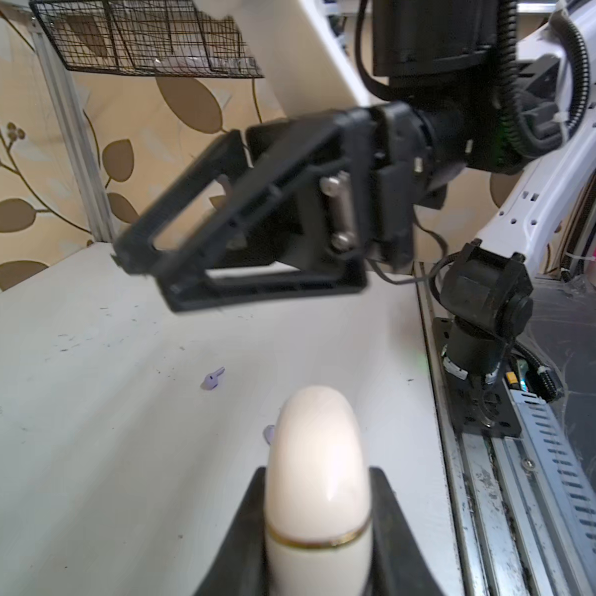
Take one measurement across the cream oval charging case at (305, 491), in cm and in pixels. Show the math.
True size ~ 2.1 cm
Edge pixels: (265, 493), (370, 489)
Size in pixels = sqrt((370 - 265)**2 + (493 - 489)**2) = 105 px
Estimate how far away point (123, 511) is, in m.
0.28
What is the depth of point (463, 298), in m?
0.35
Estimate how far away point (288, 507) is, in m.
0.06
